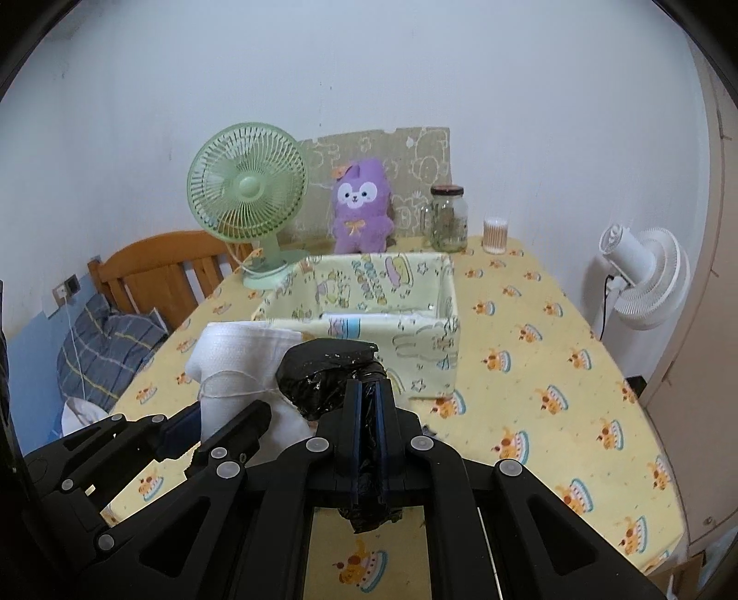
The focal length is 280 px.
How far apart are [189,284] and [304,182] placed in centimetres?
65.9

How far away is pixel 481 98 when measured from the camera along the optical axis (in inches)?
18.79

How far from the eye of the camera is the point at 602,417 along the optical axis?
0.21 meters

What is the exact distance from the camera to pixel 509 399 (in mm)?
260

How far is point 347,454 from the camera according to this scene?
7.4 centimetres

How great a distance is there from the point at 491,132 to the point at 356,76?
344 millimetres

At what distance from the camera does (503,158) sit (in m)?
0.55

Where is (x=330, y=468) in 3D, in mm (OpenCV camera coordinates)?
(-10, 44, 73)

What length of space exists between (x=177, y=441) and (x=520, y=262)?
23.97 inches

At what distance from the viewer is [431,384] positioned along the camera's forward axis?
26.1cm

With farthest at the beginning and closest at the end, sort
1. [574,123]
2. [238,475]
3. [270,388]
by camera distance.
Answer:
[574,123] → [270,388] → [238,475]

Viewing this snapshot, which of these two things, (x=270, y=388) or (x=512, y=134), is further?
(x=512, y=134)

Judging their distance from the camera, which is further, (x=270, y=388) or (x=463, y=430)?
(x=463, y=430)

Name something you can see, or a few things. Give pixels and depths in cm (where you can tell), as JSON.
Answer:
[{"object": "white cloth", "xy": [235, 356], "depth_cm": 12.3}, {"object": "crumpled black plastic bag", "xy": [329, 374], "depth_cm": 13.5}, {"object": "white floor fan", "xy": [646, 282]}, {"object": "open fabric storage box", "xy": [443, 296]}]

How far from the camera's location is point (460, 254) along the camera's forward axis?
58.2cm

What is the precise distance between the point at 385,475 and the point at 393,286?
0.31 meters

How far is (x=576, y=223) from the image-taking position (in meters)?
0.60

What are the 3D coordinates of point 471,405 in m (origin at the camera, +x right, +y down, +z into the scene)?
(0.105, 0.089, 0.264)
